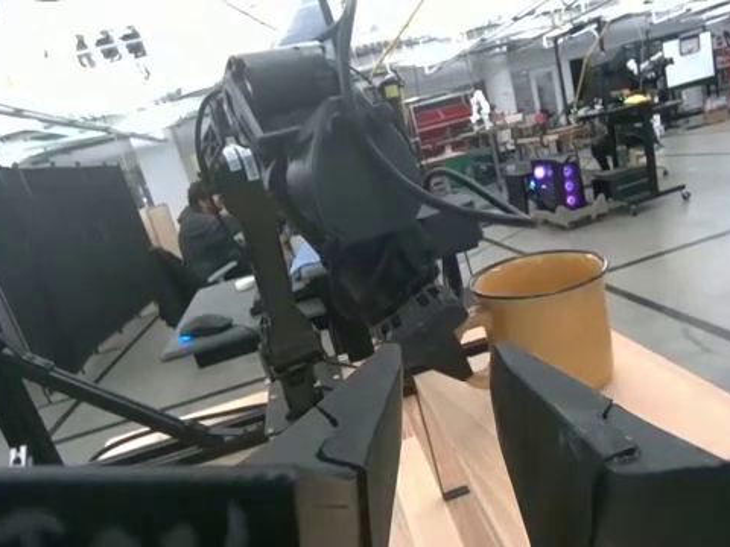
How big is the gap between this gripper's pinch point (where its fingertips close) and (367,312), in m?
0.258

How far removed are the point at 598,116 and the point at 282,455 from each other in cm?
497.6

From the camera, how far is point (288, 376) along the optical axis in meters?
0.726

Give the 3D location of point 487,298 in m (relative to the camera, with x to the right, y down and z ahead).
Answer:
(0.098, 0.020, 0.385)

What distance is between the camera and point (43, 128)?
14.418 ft

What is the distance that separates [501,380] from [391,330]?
0.782 feet

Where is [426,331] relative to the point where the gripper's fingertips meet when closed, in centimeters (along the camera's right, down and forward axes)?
(2.2, 1.8, 20.4)

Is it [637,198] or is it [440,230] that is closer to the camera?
[440,230]

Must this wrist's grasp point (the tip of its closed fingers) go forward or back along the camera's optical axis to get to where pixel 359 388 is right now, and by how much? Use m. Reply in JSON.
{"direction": "back", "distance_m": 0.026}

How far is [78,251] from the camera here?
376.2 centimetres

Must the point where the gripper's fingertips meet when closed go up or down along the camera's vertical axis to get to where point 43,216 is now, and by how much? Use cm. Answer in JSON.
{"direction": "up", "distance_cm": 41.3}

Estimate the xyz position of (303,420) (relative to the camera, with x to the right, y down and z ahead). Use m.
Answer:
(-0.009, 0.021, 0.071)

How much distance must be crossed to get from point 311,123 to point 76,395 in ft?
1.923

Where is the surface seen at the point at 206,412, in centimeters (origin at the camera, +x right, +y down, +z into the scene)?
(-26.0, 23.0, 82.7)

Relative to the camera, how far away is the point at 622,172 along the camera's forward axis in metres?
4.332

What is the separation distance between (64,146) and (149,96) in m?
0.873

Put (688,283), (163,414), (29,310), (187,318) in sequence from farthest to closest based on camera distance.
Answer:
(29,310) > (688,283) > (187,318) > (163,414)

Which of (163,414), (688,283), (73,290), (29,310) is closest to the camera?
(163,414)

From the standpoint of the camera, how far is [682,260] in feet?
10.122

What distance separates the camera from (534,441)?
0.078 meters

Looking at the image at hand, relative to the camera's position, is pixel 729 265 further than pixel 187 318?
Yes

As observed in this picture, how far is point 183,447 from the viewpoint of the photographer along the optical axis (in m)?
0.754

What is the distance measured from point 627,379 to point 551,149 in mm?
4954

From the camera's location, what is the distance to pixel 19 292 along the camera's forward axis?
3265 mm

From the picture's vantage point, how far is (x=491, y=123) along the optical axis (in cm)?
493.8

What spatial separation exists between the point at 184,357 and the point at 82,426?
8.628 feet

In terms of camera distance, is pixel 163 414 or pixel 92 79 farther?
pixel 92 79
